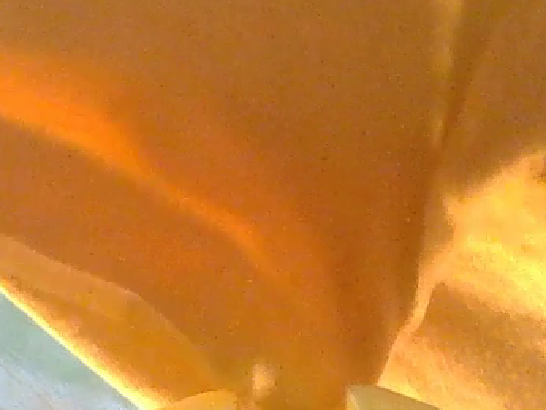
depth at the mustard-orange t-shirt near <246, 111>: 11.4 centimetres
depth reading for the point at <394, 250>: 11.2 centimetres
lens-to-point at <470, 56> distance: 10.2 centimetres
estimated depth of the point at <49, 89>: 12.0 centimetres
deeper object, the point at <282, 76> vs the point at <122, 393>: the point at <122, 393>
